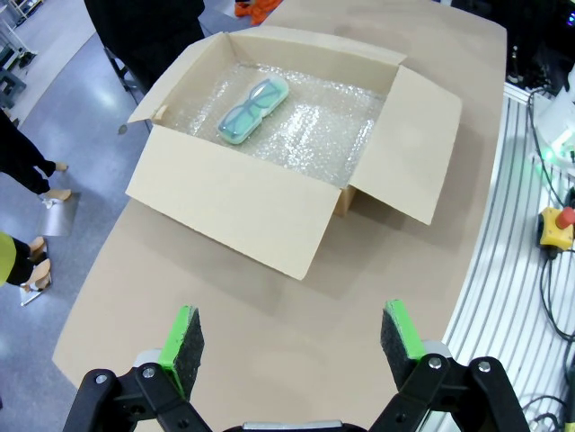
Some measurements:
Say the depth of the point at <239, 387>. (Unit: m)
0.434
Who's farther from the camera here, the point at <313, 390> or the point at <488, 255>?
point at <488, 255>
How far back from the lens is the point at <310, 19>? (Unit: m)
0.709
